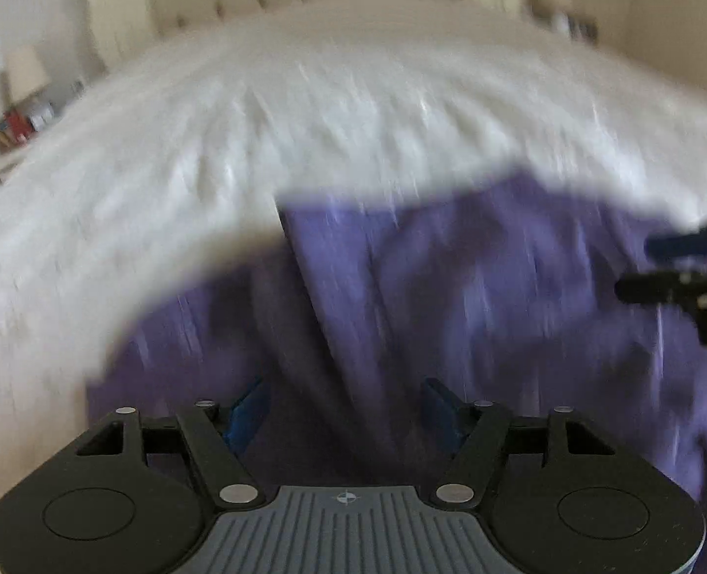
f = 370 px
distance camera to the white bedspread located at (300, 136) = 386 mm
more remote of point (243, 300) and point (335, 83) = point (335, 83)
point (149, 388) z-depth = 178 mm
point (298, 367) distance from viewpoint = 179 mm
